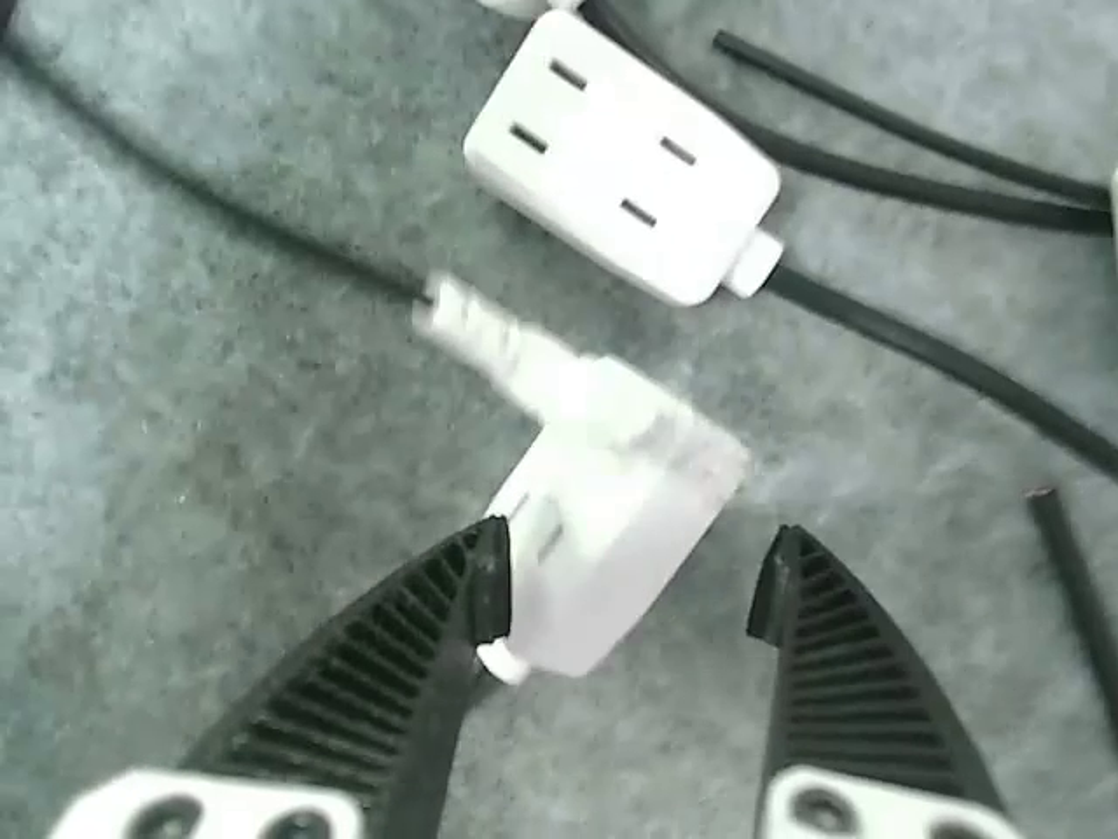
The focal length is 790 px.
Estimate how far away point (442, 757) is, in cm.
9.9
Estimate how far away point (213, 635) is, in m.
0.156
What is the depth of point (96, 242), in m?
0.157
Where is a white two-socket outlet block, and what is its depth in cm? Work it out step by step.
Pixel: (587, 140)
Edge pixels: (500, 82), (746, 245)
Size in the image = √((746 - 500)² + (245 - 82)²) = 295 px
Real size ≈ 4.8 cm
Distance = focal length · real size / size in the image = 790 · 4.8 / 295 = 12.9 cm
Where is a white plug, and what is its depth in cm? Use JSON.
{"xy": [626, 476], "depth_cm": 12.4}
